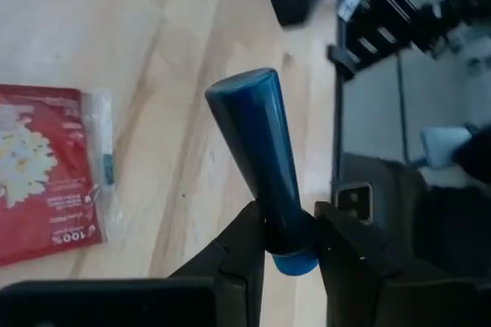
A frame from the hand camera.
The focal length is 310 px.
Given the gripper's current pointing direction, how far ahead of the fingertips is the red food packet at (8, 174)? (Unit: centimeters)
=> 6.3 centimeters
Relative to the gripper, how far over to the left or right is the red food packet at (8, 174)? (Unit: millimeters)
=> Left by 152 millimeters
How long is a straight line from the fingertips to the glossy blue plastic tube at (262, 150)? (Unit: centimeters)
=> 3.3 centimeters
